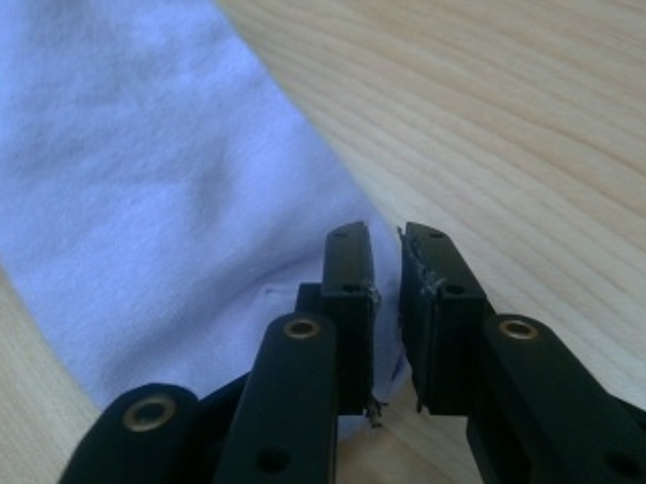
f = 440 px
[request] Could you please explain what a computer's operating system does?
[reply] It manages the computer's hardware and lets other programs run on it.
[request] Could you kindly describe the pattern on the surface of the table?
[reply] The table has a light wood-grain pattern with fine streaks.
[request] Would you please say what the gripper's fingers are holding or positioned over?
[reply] Part of a bluish-purple fabric item
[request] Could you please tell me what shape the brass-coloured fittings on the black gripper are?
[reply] They are round, like small rings.
[request] Please report the distance between the lens and the cloth at (136, 172).
[reply] Looks like 12.9 cm.
